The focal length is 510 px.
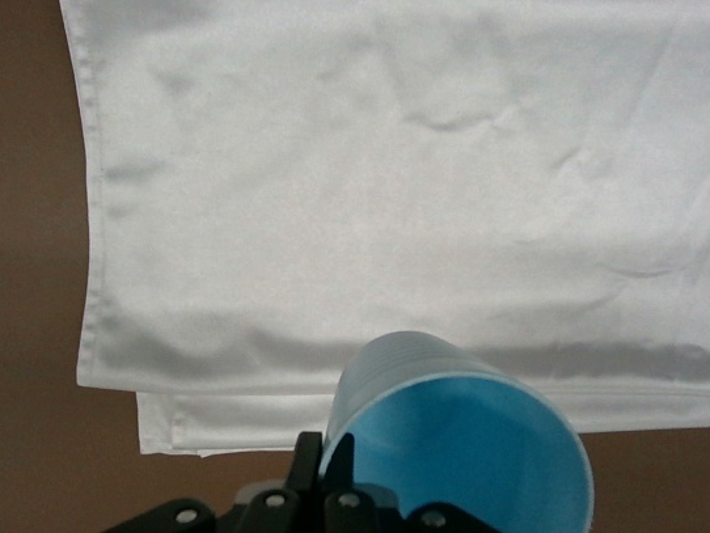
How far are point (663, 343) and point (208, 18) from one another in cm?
40.1

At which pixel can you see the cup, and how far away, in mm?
(457,470), 195 mm

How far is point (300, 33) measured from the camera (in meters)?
0.356

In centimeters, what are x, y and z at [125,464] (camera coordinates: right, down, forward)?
(-17.3, 14.9, 37.5)

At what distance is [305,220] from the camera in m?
0.366

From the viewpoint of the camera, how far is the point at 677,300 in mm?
374

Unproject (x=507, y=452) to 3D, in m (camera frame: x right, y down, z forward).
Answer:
(0.056, 0.068, 0.182)

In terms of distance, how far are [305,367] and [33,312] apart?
20.2 cm

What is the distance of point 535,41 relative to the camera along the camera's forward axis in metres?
0.362

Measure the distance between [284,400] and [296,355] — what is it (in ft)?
0.112

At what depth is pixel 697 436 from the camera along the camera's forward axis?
38.7cm

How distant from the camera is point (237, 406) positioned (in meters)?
0.366

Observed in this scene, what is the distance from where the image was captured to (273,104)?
0.360 meters

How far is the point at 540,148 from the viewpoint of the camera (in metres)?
0.367

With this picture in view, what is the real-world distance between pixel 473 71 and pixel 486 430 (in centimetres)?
26.3

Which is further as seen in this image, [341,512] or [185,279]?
[185,279]

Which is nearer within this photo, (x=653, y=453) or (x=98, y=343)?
(x=98, y=343)

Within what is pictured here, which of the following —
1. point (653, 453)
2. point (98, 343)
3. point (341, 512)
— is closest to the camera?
point (341, 512)
